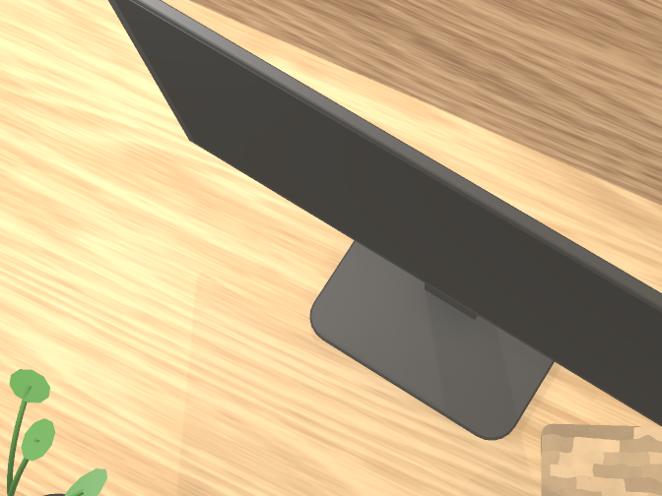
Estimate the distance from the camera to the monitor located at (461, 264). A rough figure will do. Roughly 0.93m
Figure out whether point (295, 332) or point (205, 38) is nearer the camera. Point (205, 38)
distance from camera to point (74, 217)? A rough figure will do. Roughly 1.21m
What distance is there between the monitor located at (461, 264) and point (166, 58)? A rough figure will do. Roughly 0.26m
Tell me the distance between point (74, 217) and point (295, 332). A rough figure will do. Roughly 0.25m
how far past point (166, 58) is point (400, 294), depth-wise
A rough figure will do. Roughly 0.27m
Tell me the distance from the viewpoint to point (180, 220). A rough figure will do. Roughly 1.21m
